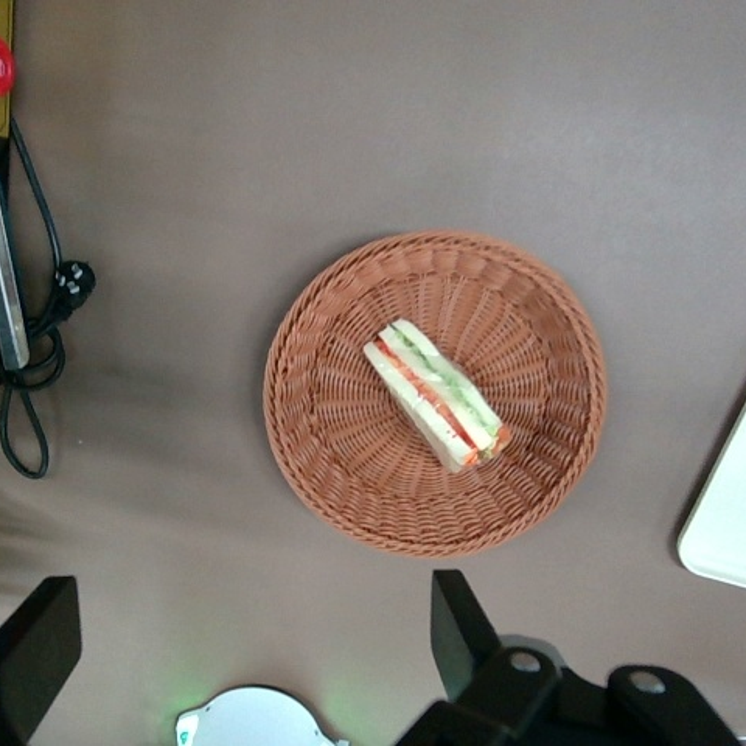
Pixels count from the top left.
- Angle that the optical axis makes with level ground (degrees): 75
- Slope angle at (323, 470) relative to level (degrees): 56
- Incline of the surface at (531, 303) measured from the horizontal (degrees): 58
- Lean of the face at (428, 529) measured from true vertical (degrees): 34
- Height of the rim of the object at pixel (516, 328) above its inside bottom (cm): 4.1
